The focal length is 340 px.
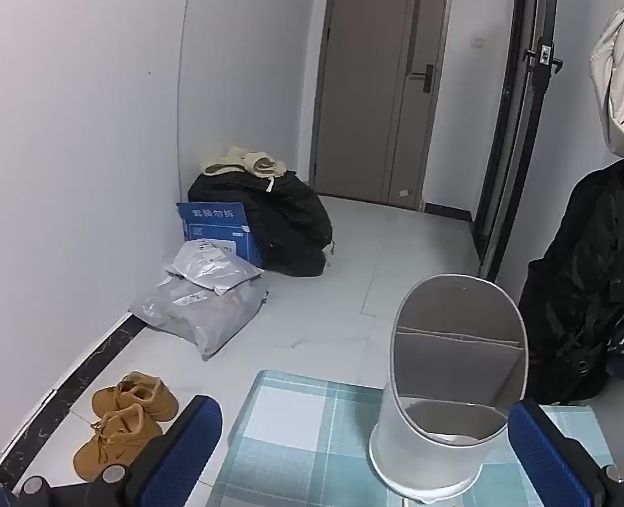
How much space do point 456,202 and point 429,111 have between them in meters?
0.71

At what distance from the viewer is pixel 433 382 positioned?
24.5 centimetres

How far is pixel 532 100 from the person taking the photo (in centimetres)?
72.0

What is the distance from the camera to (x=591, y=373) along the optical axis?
373mm

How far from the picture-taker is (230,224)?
4.094ft

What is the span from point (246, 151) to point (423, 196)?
149.5 centimetres

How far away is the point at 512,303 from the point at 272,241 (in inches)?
43.18

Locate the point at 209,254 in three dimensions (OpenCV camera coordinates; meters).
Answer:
(-0.372, -0.003, 1.201)

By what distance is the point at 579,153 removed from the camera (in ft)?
2.18

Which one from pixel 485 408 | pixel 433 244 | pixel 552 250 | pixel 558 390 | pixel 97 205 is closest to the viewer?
pixel 485 408

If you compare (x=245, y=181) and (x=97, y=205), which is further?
(x=245, y=181)

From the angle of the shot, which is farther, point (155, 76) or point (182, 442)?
point (155, 76)

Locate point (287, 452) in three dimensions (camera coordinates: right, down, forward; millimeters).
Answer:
(-29, 190, 289)

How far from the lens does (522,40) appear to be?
1405 mm

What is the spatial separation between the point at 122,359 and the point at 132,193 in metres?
0.53

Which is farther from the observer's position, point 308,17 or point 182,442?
point 308,17

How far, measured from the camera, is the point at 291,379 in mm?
381

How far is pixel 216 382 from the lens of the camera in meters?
0.90

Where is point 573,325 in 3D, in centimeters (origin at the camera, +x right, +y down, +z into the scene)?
(39.7, 9.7, 39.8)

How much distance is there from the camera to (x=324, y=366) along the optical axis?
98.1cm

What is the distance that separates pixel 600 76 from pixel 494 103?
2.01m

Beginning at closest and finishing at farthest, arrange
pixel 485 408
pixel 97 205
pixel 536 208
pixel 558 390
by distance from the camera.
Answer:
pixel 485 408
pixel 558 390
pixel 97 205
pixel 536 208

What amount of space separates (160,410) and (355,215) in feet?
5.79
